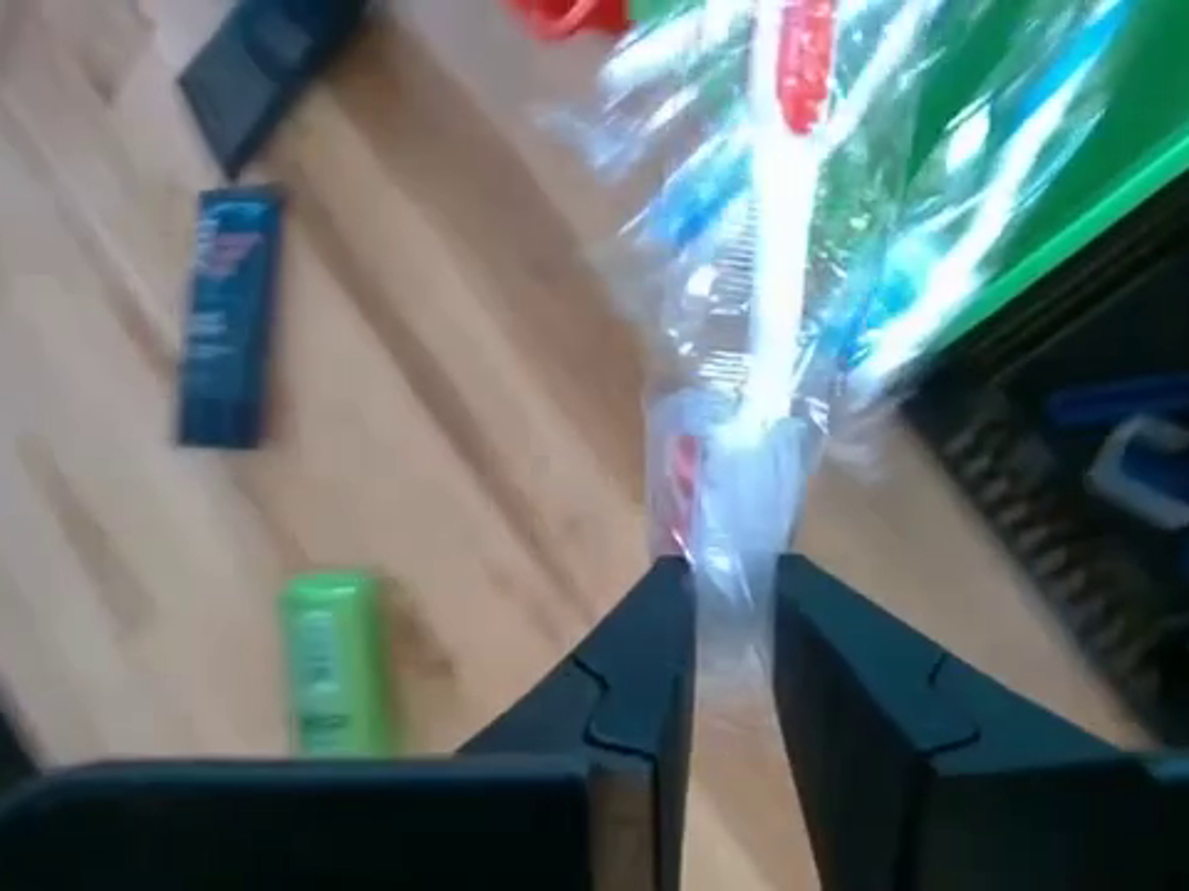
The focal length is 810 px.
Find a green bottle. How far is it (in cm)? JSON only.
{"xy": [333, 617], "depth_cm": 29.4}
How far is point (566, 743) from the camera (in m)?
0.059
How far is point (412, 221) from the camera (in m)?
0.285
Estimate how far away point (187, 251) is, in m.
0.327
